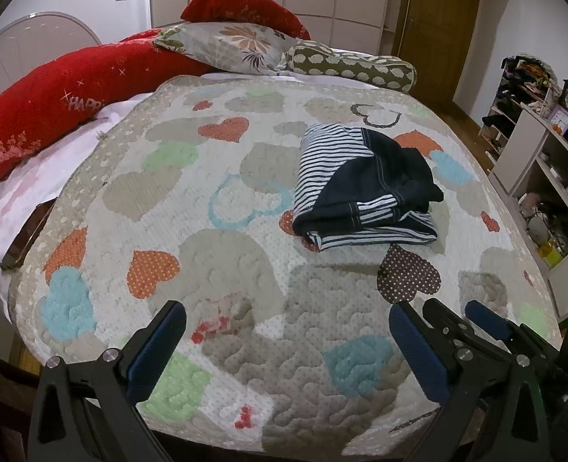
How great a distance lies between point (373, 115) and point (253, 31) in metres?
0.559

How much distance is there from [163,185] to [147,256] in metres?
0.114

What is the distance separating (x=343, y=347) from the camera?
176mm

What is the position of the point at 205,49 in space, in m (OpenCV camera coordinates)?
(-0.238, -0.543, 0.539)

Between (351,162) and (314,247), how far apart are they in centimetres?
9.9

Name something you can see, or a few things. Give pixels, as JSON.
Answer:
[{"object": "long red pillow", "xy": [52, 102]}]

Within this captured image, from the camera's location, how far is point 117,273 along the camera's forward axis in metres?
0.204

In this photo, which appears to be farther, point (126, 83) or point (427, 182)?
point (126, 83)

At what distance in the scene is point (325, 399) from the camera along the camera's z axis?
15.3cm

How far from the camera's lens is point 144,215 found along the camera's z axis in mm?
256

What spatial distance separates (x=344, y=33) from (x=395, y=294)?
219.2 cm

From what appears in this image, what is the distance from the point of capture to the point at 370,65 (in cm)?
57.8

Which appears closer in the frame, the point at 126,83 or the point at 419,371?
the point at 419,371

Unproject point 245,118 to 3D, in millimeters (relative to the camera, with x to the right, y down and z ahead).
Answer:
(-73, -209, 409)

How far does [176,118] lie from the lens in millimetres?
418

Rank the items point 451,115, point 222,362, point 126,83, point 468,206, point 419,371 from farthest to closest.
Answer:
point 451,115, point 126,83, point 468,206, point 222,362, point 419,371

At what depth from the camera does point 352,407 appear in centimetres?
14.9

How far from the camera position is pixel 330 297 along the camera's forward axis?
0.673ft
